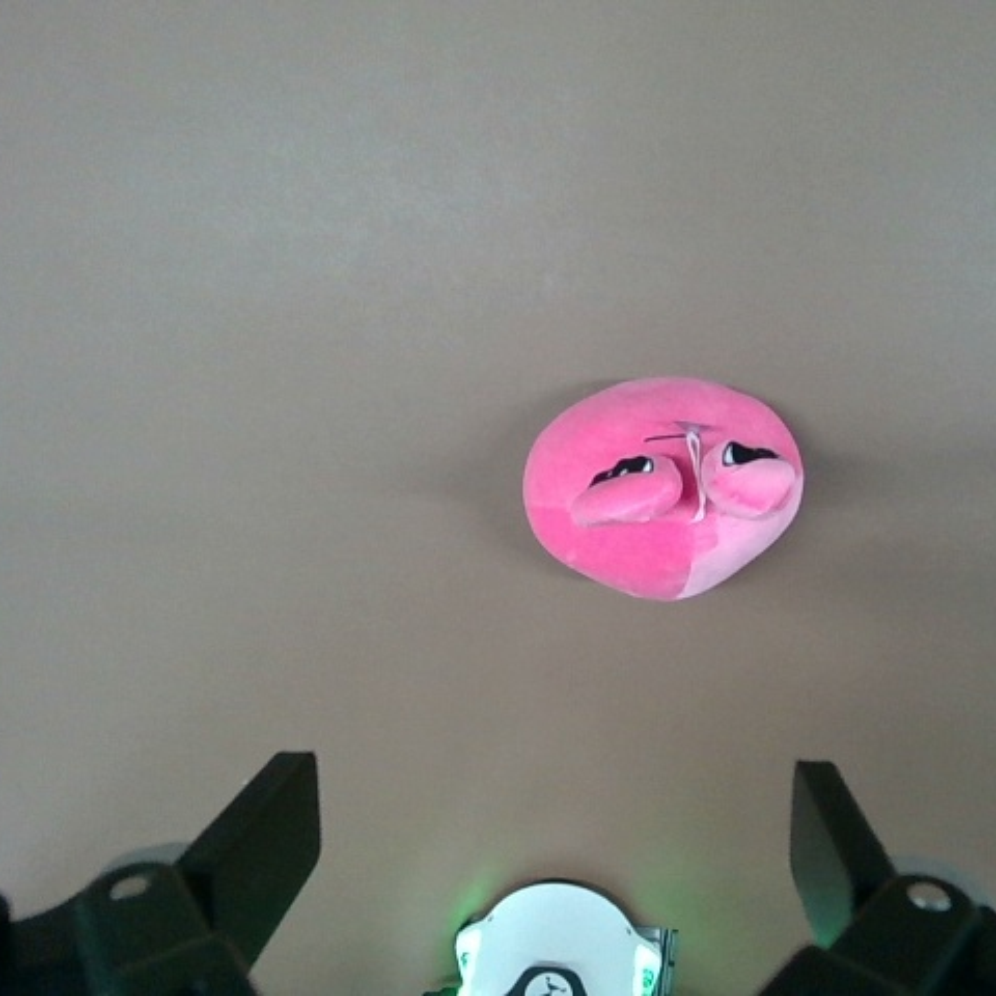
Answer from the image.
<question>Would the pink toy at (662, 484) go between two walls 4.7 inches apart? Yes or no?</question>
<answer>no</answer>
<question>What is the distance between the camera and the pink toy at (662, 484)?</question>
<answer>17.2 inches.</answer>
